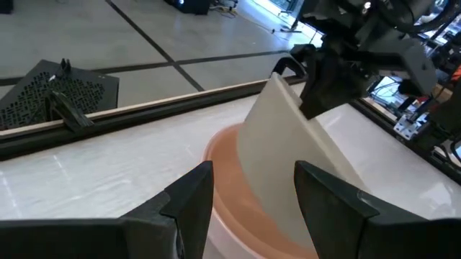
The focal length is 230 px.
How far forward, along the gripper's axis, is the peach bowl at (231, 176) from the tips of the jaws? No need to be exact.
~16 centimeters

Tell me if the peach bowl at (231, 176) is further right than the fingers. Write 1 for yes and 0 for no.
0

